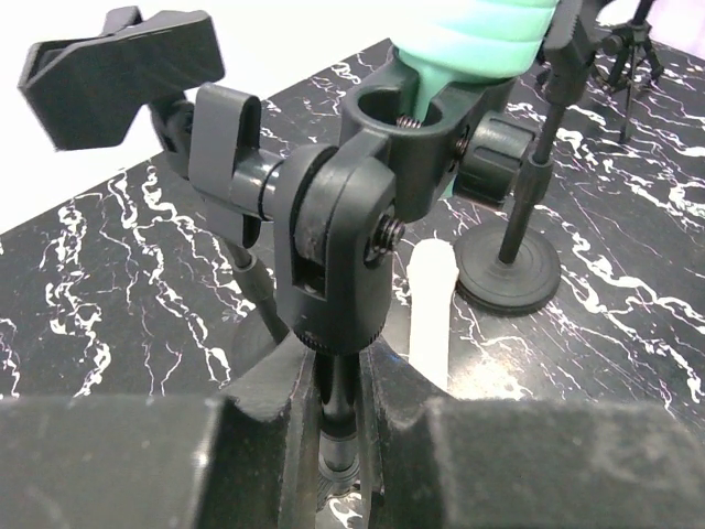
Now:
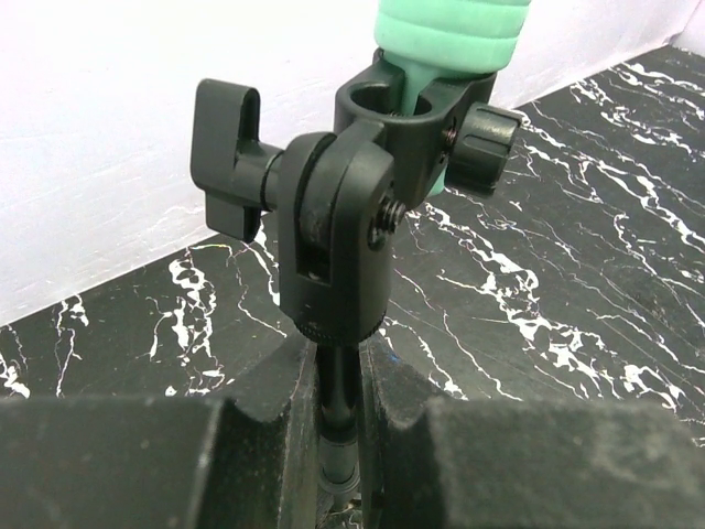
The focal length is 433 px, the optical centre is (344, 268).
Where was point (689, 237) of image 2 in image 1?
hidden
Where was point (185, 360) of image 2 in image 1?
[61, 267]
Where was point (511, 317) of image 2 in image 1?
hidden
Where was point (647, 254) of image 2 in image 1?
hidden
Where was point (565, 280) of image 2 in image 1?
hidden
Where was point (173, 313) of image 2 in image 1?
[58, 240]
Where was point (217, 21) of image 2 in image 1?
[33, 38]
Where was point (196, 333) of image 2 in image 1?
[70, 250]
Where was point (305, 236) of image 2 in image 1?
moved
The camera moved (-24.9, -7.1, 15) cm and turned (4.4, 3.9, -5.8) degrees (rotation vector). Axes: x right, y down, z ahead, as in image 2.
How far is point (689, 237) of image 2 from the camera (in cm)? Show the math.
Match in image 1: hidden, so can't triangulate
Depth ≈ 42.5 cm
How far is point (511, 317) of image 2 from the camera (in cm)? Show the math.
Match in image 1: hidden, so can't triangulate
Depth ≈ 36.5 cm
